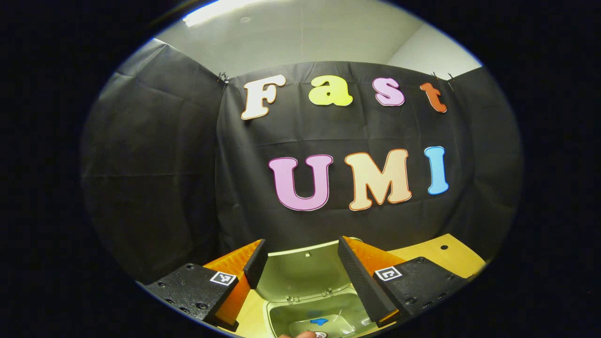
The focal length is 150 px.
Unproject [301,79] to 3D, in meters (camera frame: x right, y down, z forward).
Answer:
(0.006, -0.592, 0.698)

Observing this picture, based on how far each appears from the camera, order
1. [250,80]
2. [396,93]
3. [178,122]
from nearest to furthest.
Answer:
[178,122], [396,93], [250,80]

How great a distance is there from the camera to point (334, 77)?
67.0cm

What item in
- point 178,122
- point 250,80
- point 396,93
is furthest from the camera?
point 250,80

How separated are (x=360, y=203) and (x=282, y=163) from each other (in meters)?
0.430

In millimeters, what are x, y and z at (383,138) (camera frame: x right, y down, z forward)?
(407, -177, 624)

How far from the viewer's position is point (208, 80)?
0.561m

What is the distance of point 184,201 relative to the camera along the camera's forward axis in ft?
1.559

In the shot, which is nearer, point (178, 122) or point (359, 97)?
point (178, 122)

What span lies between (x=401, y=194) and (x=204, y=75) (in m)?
1.245

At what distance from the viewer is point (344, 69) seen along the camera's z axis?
2.173ft

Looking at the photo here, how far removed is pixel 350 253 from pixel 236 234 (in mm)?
819

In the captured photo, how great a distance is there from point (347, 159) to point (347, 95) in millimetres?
392

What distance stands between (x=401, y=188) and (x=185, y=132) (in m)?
1.048

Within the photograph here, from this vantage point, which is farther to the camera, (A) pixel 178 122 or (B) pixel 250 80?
(B) pixel 250 80

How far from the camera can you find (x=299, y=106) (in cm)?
68.5

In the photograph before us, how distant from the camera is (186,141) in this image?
1.640 feet

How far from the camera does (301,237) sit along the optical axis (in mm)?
687

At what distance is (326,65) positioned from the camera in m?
0.684

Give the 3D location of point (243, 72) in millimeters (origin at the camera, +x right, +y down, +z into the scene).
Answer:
(-427, -853, 828)

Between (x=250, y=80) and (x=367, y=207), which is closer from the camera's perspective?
(x=367, y=207)

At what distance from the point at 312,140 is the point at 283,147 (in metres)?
0.143

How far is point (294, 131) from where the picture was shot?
27.08 inches
